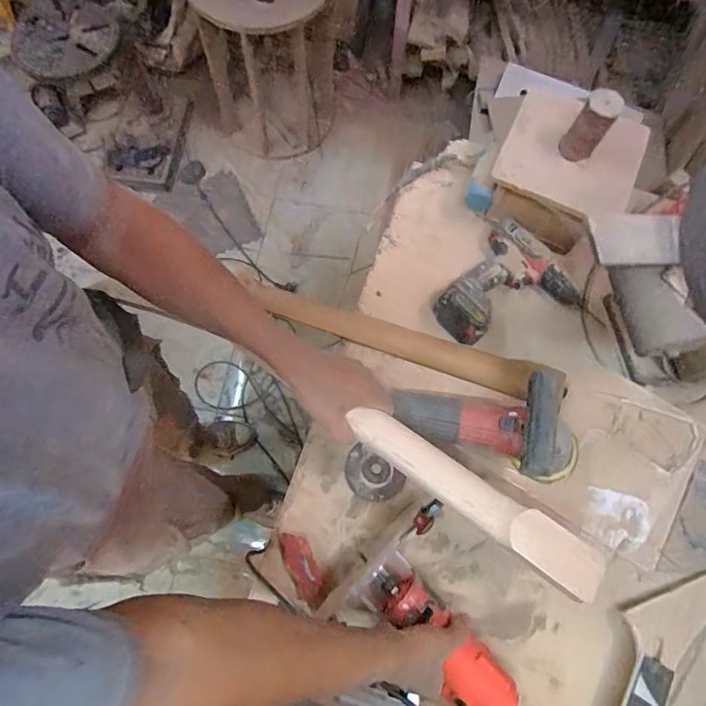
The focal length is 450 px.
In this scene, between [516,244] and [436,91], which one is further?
[436,91]

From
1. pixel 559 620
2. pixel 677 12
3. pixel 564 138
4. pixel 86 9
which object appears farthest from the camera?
pixel 677 12

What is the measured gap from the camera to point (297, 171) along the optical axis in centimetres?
163.3

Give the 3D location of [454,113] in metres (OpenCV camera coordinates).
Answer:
(0.380, -0.900, 1.696)

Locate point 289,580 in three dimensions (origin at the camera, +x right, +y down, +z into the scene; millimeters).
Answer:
(-84, 302, 599)

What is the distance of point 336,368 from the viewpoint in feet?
1.64

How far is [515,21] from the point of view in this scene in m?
1.48

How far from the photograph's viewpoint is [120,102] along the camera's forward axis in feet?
5.16

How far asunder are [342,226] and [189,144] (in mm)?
640

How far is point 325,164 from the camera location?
1627 mm

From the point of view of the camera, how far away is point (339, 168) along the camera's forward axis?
5.324ft

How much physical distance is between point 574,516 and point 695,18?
150.8 centimetres

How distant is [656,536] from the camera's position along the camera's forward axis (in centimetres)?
63.2

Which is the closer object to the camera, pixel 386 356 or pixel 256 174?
pixel 386 356

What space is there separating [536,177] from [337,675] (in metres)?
0.68

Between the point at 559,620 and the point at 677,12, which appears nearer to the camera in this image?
the point at 559,620

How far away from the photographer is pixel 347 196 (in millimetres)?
1618

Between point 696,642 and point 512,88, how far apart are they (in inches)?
50.52

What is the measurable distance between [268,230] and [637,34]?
1.31 metres

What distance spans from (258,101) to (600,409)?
1.49 m

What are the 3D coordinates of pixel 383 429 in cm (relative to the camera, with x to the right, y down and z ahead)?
(3.6, 9.1, 53.6)

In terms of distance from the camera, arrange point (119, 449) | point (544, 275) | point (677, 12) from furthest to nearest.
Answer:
1. point (677, 12)
2. point (544, 275)
3. point (119, 449)

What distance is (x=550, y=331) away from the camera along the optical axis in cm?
73.2
